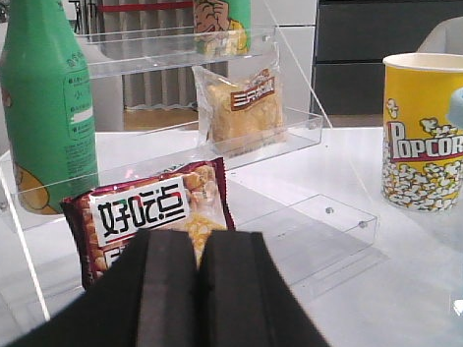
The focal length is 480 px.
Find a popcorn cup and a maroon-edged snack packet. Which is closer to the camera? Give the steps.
Popcorn cup: at (431, 133), depth: about 54.8 cm
Maroon-edged snack packet: at (150, 217), depth: about 36.9 cm
Comparison: 36.9 < 54.8
Closer to the camera: maroon-edged snack packet
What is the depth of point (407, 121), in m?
0.559
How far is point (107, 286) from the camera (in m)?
0.088
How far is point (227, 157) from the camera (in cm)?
46.3
